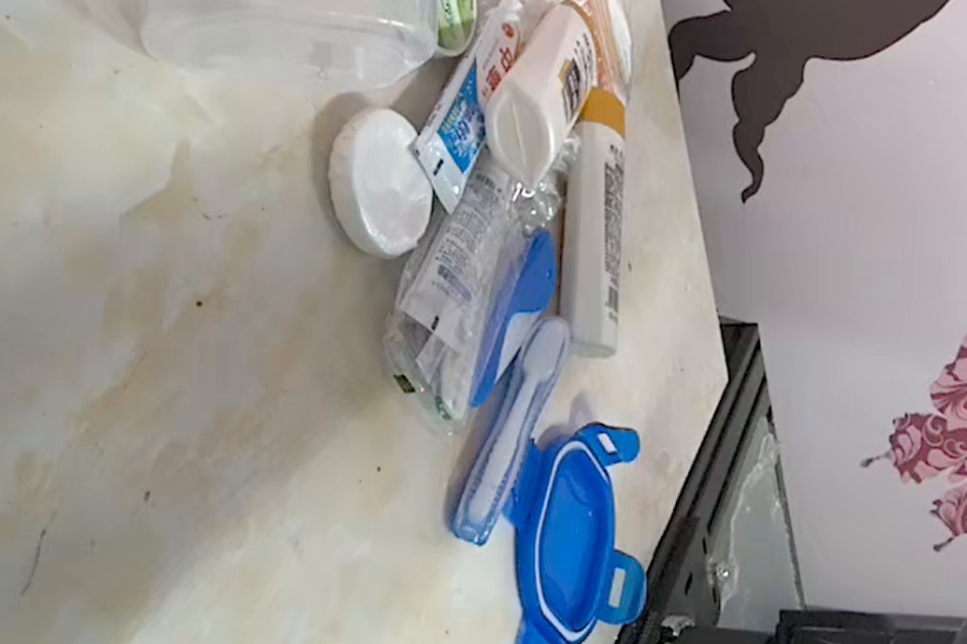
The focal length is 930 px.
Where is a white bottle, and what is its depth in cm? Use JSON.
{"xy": [596, 200], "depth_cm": 44.2}
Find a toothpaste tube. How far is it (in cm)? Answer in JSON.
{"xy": [449, 142], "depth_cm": 33.5}
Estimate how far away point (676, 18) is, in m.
0.71
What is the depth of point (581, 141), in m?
0.45
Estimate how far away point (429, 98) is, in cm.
35.2
